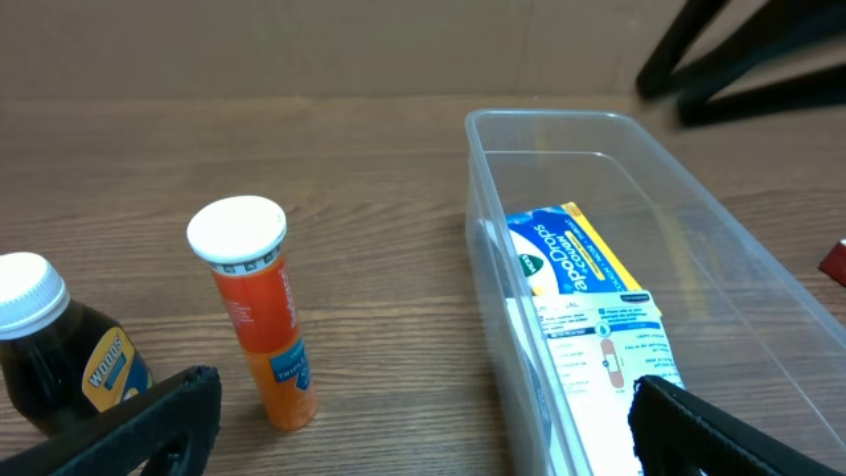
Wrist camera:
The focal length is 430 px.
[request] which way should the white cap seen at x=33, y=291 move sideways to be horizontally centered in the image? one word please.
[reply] right
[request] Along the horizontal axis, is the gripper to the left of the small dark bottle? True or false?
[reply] false
